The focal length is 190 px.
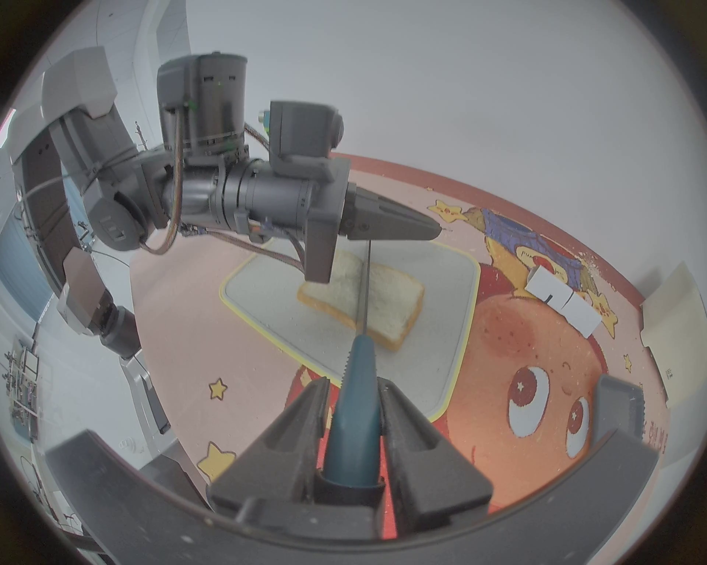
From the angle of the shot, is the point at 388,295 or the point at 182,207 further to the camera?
the point at 388,295

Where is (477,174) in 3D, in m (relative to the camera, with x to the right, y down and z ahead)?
(0.265, -0.229, 0.327)

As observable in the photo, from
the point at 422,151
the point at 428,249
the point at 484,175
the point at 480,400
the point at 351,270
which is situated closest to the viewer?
the point at 480,400

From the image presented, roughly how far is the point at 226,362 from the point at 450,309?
0.22 meters

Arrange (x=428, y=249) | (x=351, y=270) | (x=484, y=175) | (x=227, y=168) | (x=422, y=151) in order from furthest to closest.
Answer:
(x=422, y=151)
(x=484, y=175)
(x=428, y=249)
(x=351, y=270)
(x=227, y=168)

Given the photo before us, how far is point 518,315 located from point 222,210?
0.28m

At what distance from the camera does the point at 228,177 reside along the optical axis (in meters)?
0.10

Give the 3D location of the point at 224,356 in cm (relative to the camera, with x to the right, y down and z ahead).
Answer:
(-12.2, 7.0, 15.3)

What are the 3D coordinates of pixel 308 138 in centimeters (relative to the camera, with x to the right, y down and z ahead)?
(-2.4, -7.6, 8.5)

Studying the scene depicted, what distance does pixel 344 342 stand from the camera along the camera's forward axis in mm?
158

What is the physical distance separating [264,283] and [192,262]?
0.491ft

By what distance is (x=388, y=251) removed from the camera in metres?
0.22

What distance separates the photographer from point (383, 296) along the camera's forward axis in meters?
0.17

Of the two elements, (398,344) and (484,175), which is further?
(484,175)

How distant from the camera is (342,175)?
0.12m

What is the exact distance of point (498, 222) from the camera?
269 millimetres

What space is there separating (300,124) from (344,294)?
133 mm

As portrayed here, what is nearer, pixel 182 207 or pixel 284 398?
pixel 182 207

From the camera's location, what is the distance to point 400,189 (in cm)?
33.4

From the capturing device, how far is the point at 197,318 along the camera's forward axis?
0.18m

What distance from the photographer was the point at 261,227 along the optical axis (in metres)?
0.11

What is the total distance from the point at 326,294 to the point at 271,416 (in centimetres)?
11.4

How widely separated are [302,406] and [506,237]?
33.8 centimetres
